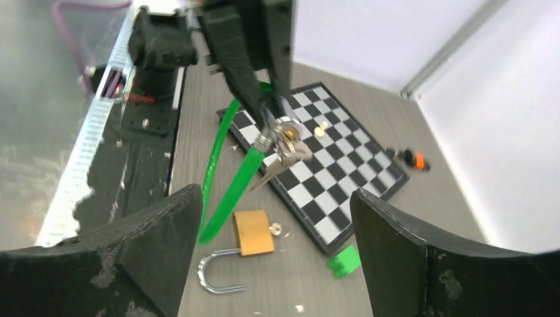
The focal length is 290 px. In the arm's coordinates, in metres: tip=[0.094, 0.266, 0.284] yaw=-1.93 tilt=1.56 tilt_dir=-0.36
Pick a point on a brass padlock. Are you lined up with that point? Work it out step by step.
Brass padlock: at (253, 232)
Where the gripper would land if lowered straight down: (193, 303)
Error right in the picture ≈ 0.064 m
Error up in the picture ≈ 0.098 m
Picture right, in the arm's axes = (cos(yaw), sin(yaw)) = (cos(-1.93), sin(-1.93)) = (-0.352, -0.936)
Picture up, in the arm's axes = (-sin(yaw), cos(yaw)) = (0.936, -0.352)
Move = error right * picture right + error up * picture up = 0.064 * (-0.352, -0.936) + 0.098 * (0.936, -0.352) = (0.069, -0.094) m
New position = tip + move = (0.094, 0.266) + (0.069, -0.094) = (0.163, 0.172) m
Length of the move = sqrt(0.069^2 + (-0.094)^2) = 0.117 m
Lined up (within 0.02 m)? 0.117 >= 0.02, so no
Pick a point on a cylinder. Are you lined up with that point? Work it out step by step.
Cylinder: at (284, 136)
Where the gripper would land if lowered straight down: (193, 303)
Error right in the picture ≈ 0.005 m
Error up in the picture ≈ 0.043 m
Picture right, in the arm's axes = (cos(yaw), sin(yaw)) = (cos(-1.93), sin(-1.93)) = (-0.352, -0.936)
Picture up, in the arm's axes = (-sin(yaw), cos(yaw)) = (0.936, -0.352)
Move = error right * picture right + error up * picture up = 0.005 * (-0.352, -0.936) + 0.043 * (0.936, -0.352) = (0.038, -0.020) m
New position = tip + move = (0.094, 0.266) + (0.038, -0.020) = (0.132, 0.246) m
Length of the move = sqrt(0.038^2 + (-0.020)^2) = 0.043 m
Lined up (within 0.02 m)? 0.043 >= 0.02, so no
